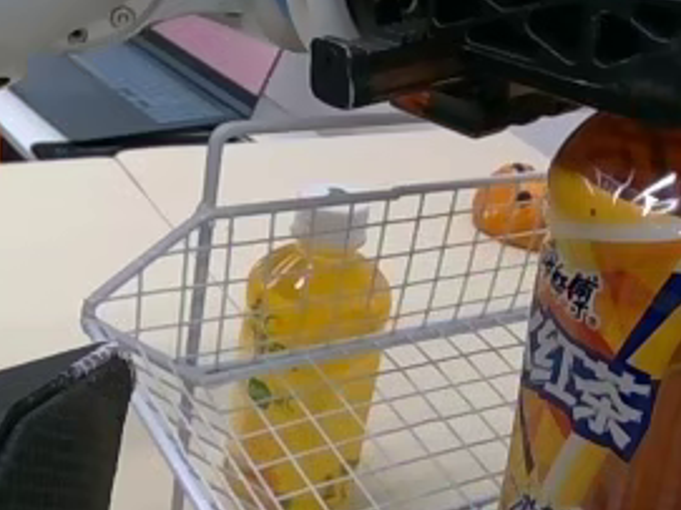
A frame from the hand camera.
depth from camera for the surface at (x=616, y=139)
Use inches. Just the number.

7.3

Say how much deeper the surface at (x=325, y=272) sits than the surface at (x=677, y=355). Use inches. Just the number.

9.0

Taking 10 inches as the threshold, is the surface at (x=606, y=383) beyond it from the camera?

no

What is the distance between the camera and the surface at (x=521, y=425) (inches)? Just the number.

9.0

